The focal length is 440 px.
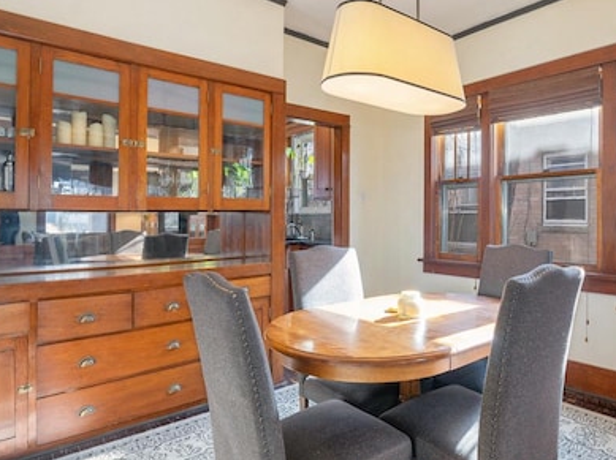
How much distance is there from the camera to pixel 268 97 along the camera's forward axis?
3273mm

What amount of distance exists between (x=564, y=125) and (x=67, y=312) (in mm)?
3456

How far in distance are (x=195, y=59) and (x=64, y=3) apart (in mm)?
713

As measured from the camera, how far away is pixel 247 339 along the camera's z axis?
1.27 meters

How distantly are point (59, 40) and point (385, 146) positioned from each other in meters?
2.88

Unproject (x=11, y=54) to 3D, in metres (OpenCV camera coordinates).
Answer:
(-1.48, -0.91, 2.48)

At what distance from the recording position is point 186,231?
330 centimetres

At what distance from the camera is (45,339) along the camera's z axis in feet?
8.46

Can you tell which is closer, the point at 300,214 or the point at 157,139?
the point at 157,139

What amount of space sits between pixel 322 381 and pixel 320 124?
2536 millimetres

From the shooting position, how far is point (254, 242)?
3484 mm

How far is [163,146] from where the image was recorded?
2.94m

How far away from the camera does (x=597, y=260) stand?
280 cm

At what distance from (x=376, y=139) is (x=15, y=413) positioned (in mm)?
3406

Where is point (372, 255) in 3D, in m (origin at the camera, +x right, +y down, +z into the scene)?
(0.70, 0.25, 4.44)

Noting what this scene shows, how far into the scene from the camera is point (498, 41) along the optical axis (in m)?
3.35

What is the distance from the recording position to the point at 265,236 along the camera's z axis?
3417 mm

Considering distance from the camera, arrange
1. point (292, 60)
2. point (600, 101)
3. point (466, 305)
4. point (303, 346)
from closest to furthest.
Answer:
point (303, 346) → point (466, 305) → point (600, 101) → point (292, 60)

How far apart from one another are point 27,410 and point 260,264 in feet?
4.74

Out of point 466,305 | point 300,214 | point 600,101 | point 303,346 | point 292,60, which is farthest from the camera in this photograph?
point 300,214

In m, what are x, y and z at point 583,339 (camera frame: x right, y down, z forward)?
(1.99, 0.79, 2.89)

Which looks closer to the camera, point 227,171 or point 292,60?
point 227,171
